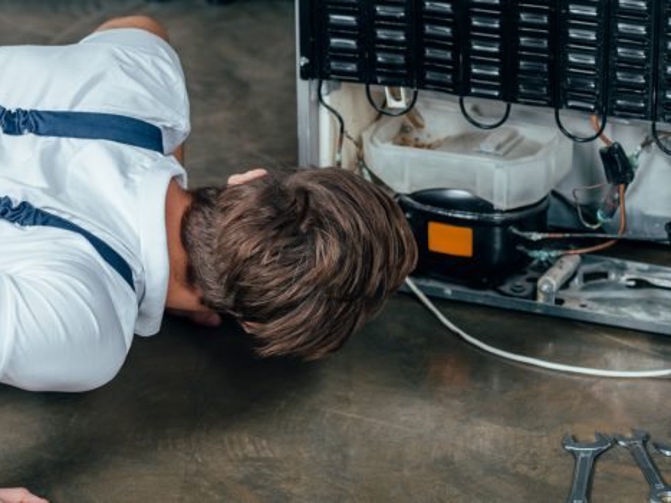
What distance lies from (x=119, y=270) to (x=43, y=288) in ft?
0.57

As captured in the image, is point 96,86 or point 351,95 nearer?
point 96,86

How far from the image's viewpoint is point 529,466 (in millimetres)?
2250

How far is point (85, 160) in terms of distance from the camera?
2.13m

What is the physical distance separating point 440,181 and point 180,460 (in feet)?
2.72

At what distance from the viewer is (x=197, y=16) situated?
15.6 ft

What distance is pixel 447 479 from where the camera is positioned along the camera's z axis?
2224mm

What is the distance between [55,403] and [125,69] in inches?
22.2

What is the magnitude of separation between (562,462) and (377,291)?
0.42 m

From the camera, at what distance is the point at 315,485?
7.27ft

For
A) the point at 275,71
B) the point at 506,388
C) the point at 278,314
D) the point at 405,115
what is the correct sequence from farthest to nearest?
the point at 275,71 → the point at 405,115 → the point at 506,388 → the point at 278,314

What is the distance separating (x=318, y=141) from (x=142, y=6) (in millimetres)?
2164

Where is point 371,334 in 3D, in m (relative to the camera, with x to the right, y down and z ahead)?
(0.07, 0.15, 2.69)

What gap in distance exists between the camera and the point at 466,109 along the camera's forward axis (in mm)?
2929

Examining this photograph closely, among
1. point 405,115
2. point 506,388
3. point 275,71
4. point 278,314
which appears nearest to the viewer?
point 278,314

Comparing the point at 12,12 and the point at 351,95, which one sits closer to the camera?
the point at 351,95

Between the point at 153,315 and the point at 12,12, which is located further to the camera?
the point at 12,12

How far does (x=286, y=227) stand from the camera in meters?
2.05

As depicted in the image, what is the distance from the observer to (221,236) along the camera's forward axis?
6.83 ft

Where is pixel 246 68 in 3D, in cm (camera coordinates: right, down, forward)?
(-25, -52, 424)

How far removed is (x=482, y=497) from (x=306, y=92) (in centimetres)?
99

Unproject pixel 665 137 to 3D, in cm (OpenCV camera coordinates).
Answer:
(62, -22, 277)

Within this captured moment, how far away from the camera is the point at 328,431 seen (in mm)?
2360
